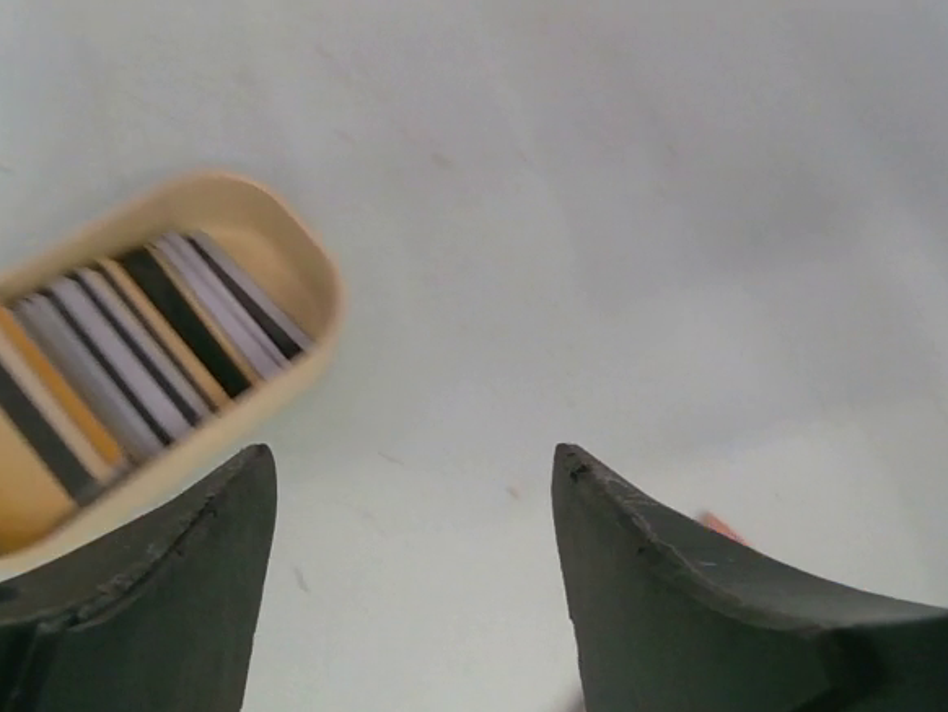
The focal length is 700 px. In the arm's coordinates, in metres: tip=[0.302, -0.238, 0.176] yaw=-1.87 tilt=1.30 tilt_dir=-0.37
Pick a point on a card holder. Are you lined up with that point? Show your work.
Card holder: at (222, 347)
Going straight down, the gripper lands at: (330, 571)
Offset right in the image ~ -0.053 m
Offset up in the image ~ 0.088 m
Image right, in the arm's axes = (cos(yaw), sin(yaw)) = (cos(-1.87), sin(-1.87)) = (-0.295, -0.956)
Image up, in the arm's axes = (-sin(yaw), cos(yaw)) = (0.956, -0.295)
Move = offset right * image right + offset up * image up = -0.053 * (-0.295, -0.956) + 0.088 * (0.956, -0.295) = (0.100, 0.025) m
Goal = tip + move = (0.302, -0.238) + (0.100, 0.025) = (0.402, -0.213) m
Distance to move = sqrt(0.100**2 + 0.025**2) = 0.103 m
Lined up (within 0.02 m)? 0.103 >= 0.02, so no
